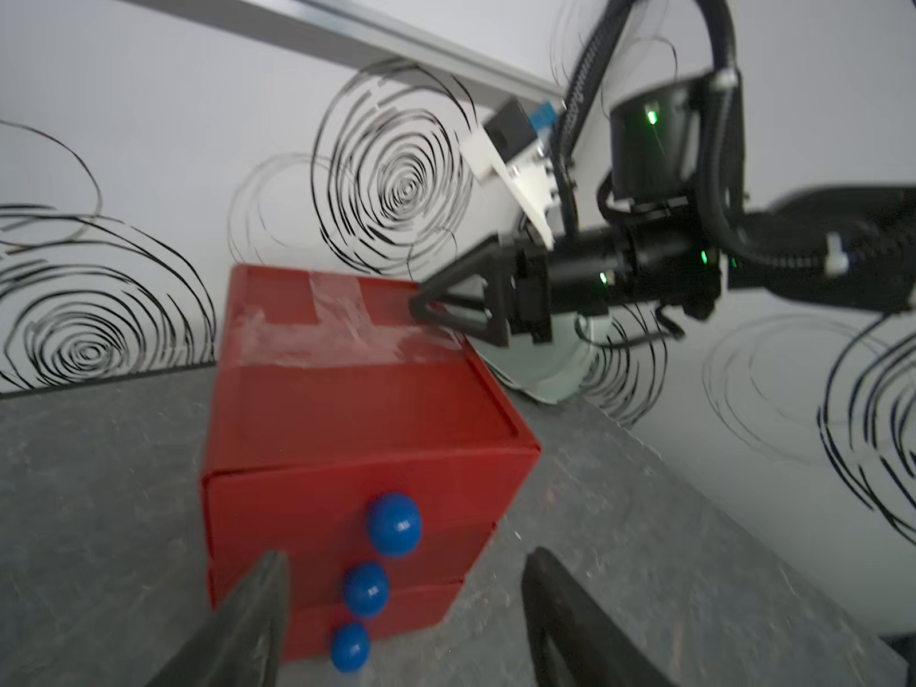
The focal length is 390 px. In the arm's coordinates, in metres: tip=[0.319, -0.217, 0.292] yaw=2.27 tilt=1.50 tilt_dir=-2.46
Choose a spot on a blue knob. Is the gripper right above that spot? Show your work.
Blue knob: pixel (393, 513)
Going straight down, the gripper lands: below the picture
Gap right in the picture ≈ 0.015 m
Gap up in the picture ≈ 0.077 m
Picture right, in the arm's axes = (cos(yaw), sin(yaw)) = (cos(2.27), sin(2.27)) = (-0.644, 0.765)
Picture up, in the arm's axes = (-sin(yaw), cos(yaw)) = (-0.765, -0.644)
Move = gap right * picture right + gap up * picture up = 0.015 * (-0.644, 0.765) + 0.077 * (-0.765, -0.644) = (-0.069, -0.038) m
Target = tip + move = (0.319, -0.217) + (-0.069, -0.038) = (0.250, -0.255) m
Length of the move = sqrt((-0.069)^2 + (-0.038)^2) = 0.079 m
Lined up (within 0.02 m)? 0.079 >= 0.02, so no
